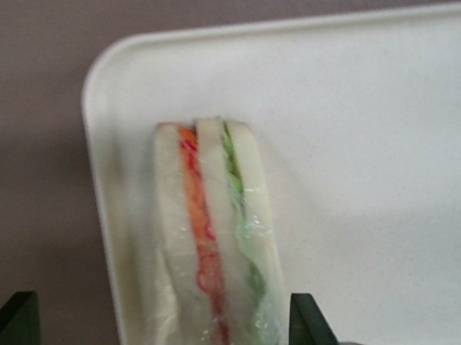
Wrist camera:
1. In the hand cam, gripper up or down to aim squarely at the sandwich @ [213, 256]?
Up.
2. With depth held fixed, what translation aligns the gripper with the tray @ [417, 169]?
Right 0.123 m, then up 0.040 m.
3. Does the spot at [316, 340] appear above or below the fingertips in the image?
Below.
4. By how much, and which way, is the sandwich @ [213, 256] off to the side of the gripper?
Right 0.018 m.
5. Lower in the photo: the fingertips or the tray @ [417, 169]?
The fingertips.
